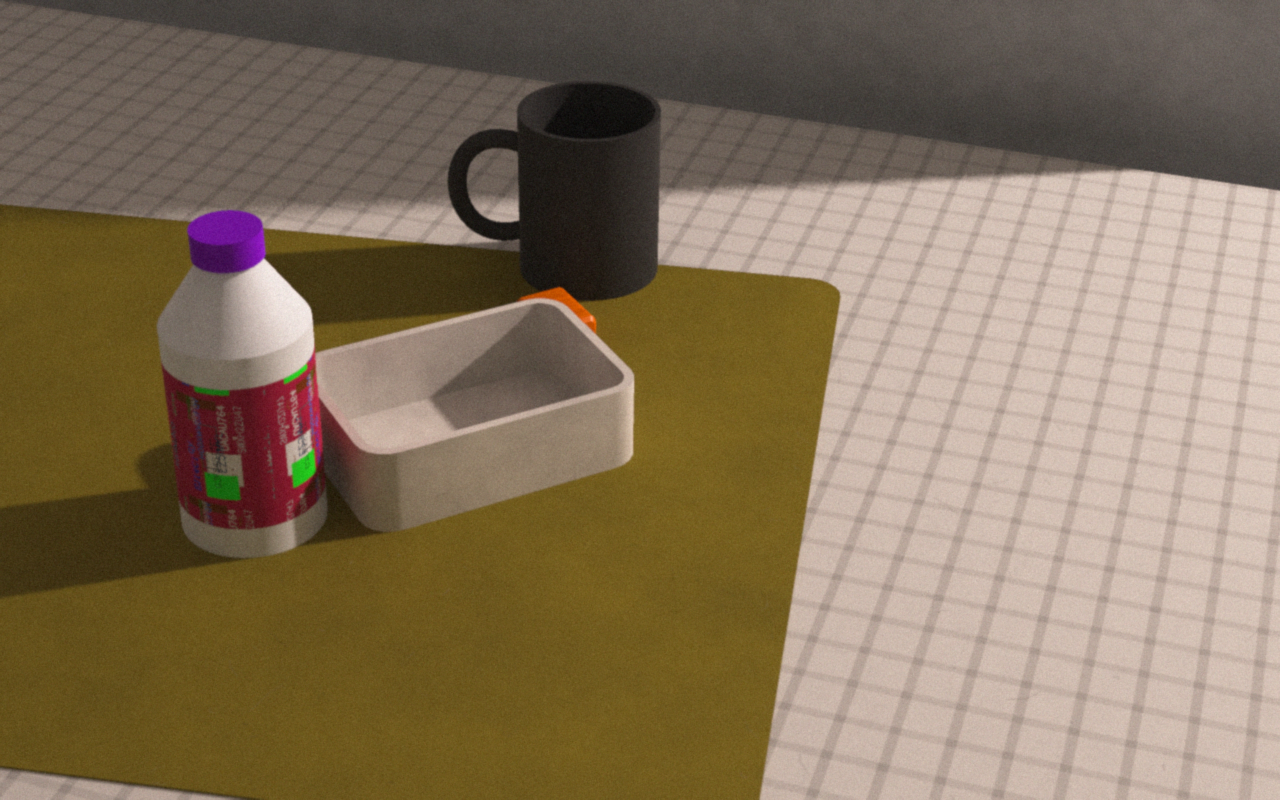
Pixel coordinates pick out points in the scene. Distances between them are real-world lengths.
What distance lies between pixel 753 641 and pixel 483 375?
0.23 metres

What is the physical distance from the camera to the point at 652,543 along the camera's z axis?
90.3 centimetres

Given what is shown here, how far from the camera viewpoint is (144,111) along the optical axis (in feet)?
4.17

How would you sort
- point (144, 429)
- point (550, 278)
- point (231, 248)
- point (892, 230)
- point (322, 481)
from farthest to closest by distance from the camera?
point (892, 230) → point (550, 278) → point (144, 429) → point (322, 481) → point (231, 248)

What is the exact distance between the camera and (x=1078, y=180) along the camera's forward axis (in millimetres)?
1210

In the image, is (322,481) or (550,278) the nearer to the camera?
(322,481)

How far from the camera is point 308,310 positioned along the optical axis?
86.7 cm

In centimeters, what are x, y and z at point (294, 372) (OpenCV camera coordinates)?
(-14.2, -1.1, 85.6)

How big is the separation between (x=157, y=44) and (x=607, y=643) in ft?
2.23

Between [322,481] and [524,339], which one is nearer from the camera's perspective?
[322,481]

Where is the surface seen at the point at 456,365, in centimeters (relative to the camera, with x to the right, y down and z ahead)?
(-8.8, -1.6, 99.1)

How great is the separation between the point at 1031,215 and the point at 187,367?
20.84 inches

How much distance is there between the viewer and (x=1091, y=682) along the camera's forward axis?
2.727 ft

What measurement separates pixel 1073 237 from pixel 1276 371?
159mm

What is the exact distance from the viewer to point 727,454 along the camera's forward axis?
37.89 inches

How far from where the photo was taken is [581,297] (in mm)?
1080

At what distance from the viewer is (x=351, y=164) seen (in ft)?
3.98
